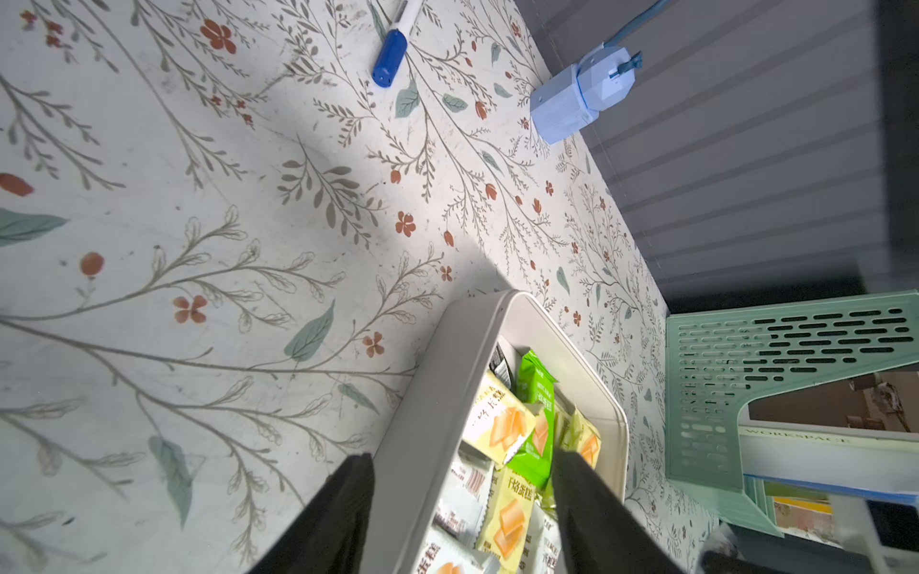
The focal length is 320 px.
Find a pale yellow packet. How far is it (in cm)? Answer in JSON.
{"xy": [499, 423], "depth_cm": 20.9}
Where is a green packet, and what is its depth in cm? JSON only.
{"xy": [531, 463], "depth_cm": 23.5}
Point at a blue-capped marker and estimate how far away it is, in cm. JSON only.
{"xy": [394, 49], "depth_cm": 21.9}
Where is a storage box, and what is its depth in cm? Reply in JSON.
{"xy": [419, 443], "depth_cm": 16.5}
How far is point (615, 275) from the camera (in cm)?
45.8
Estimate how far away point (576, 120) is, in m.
0.346
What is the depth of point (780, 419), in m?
0.424
